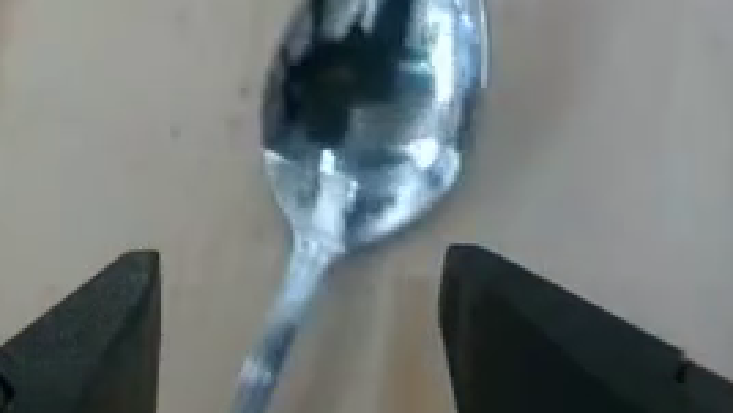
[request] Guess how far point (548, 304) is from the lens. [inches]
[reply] roughly 4 inches
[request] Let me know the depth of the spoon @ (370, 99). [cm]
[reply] roughly 15 centimetres
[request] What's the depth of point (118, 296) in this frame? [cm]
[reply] roughly 9 centimetres
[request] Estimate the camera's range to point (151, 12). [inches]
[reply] roughly 7 inches
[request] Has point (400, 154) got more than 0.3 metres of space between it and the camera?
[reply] no
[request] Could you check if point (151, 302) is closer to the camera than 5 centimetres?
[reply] no
